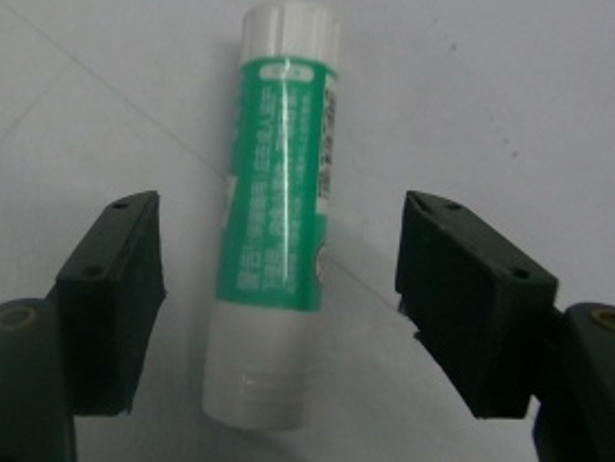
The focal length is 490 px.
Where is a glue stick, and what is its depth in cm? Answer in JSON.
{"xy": [263, 333], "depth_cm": 10.4}
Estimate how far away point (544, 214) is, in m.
0.136
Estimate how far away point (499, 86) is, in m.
0.139
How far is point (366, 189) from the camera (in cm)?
13.4
